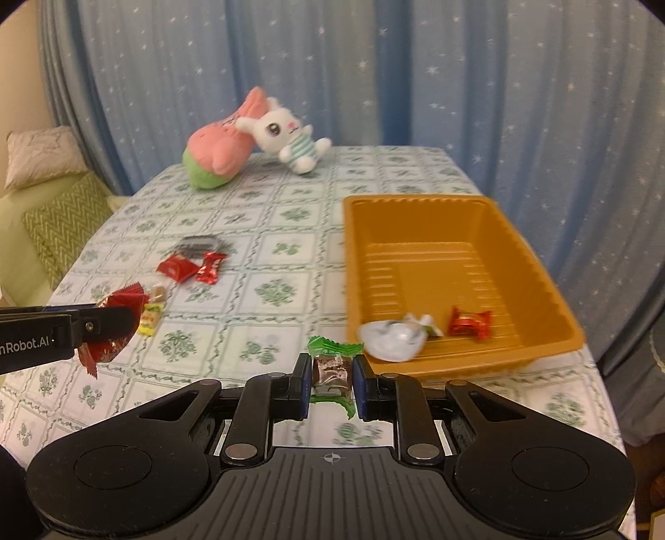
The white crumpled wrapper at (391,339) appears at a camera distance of 230mm.
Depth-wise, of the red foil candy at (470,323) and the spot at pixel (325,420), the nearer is the spot at pixel (325,420).
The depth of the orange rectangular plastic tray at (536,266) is 281mm.
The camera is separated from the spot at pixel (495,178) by 788mm.
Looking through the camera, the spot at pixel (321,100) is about 786mm away.
